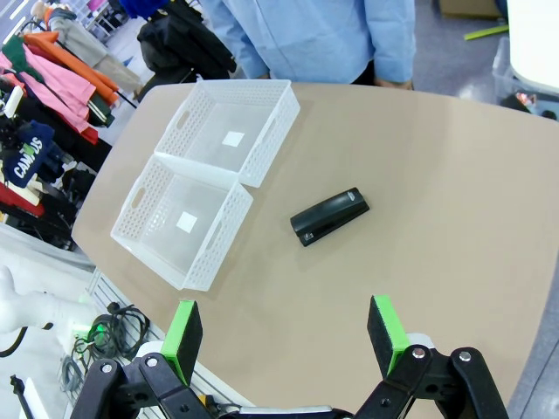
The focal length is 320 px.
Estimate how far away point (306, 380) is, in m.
0.415
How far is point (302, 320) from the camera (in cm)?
45.5
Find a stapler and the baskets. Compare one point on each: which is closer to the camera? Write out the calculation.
Stapler: pixel (329, 217), depth ≈ 45.8 cm
Baskets: pixel (219, 236), depth ≈ 53.1 cm
Comparison: 45.8 < 53.1
Closer: stapler
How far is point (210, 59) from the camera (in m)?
2.108
